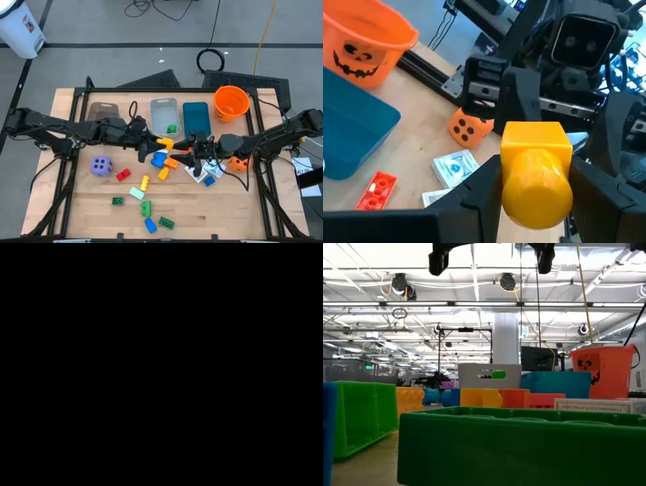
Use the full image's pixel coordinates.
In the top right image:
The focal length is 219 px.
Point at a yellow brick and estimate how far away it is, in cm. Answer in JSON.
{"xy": [536, 171], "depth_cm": 8.0}
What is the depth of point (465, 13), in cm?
88.0
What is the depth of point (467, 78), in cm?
18.8
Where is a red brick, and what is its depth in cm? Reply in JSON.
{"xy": [377, 191], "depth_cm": 31.4}
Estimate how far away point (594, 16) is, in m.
0.17
